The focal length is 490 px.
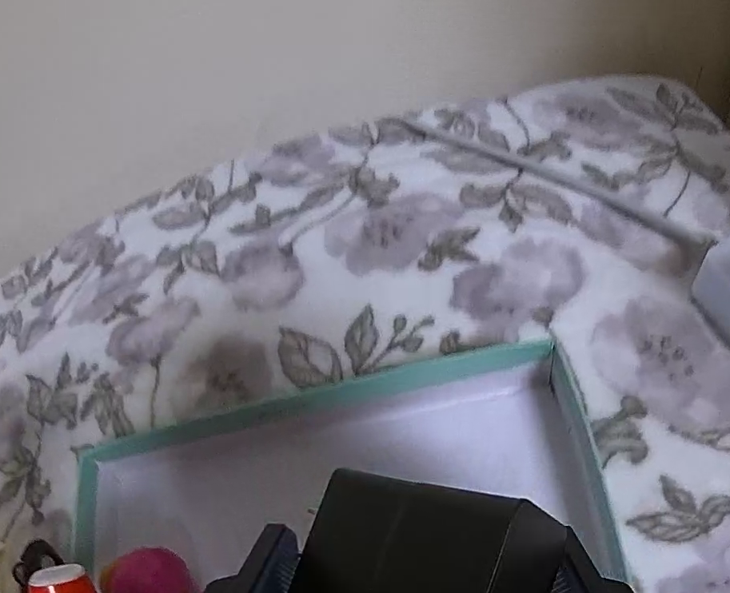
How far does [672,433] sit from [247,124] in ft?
1.152

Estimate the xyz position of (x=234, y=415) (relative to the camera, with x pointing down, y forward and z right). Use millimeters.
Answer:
(49, 201, -56)

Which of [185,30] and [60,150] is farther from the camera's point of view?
[60,150]

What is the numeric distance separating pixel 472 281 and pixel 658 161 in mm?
156

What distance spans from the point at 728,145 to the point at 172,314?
1.259 ft

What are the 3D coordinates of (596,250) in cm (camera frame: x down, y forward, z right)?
(-2.8, 23.3, 11.7)

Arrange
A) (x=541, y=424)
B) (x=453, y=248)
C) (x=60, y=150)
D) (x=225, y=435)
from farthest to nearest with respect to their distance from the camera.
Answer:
(x=60, y=150), (x=453, y=248), (x=225, y=435), (x=541, y=424)

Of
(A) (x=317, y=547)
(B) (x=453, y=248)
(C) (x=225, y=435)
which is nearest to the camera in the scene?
(A) (x=317, y=547)

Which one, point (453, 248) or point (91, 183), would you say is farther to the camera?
point (91, 183)

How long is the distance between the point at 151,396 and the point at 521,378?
0.644ft

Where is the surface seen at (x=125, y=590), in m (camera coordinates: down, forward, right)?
(0.108, 0.152, -0.099)

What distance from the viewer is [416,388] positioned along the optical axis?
7.73 inches

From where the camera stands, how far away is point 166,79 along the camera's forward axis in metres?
0.332

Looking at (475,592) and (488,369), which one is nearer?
(475,592)

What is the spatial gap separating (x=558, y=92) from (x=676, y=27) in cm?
13.4

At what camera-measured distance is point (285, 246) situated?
0.961 feet

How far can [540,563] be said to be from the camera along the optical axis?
0.257 ft

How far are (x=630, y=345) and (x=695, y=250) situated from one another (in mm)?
76

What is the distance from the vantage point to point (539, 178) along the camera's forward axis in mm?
274

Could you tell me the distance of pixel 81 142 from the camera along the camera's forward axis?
0.354 meters

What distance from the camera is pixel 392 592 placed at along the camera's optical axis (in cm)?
7.5

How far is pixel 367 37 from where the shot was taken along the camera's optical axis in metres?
0.326

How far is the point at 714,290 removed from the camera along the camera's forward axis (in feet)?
0.611
